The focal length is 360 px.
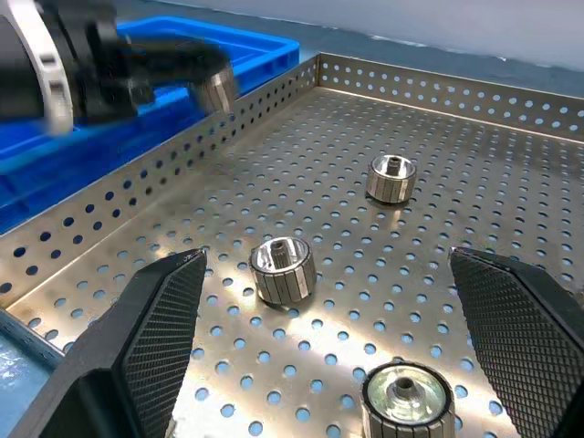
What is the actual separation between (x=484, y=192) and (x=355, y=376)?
0.664 ft

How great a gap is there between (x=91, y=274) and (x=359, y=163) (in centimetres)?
23.4

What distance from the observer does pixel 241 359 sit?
188mm

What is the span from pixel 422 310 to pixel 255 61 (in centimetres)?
29.4

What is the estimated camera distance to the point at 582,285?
230 millimetres

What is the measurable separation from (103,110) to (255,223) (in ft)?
0.404

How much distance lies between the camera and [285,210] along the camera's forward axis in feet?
0.925

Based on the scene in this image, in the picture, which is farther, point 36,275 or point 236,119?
point 236,119

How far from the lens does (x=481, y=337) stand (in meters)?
0.087

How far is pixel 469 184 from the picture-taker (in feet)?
1.009

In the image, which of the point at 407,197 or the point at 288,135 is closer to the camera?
the point at 407,197

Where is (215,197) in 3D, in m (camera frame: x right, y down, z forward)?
(-0.057, -0.017, 0.294)

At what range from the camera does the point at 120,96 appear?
8.02 inches

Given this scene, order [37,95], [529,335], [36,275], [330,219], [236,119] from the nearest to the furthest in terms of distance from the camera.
1. [529,335]
2. [37,95]
3. [36,275]
4. [330,219]
5. [236,119]

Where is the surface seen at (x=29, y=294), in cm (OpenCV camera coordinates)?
(-15.6, 4.6, 21.7)

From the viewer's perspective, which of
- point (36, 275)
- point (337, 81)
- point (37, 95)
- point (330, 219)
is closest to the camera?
point (37, 95)

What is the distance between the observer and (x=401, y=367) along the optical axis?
0.525ft

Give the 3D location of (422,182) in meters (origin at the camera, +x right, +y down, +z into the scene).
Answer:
(0.119, -0.031, 0.313)

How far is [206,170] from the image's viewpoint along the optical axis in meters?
0.322

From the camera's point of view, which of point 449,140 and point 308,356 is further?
point 449,140

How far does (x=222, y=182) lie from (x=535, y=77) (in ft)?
1.531

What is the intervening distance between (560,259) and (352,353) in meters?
0.168

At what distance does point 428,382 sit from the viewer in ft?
0.496
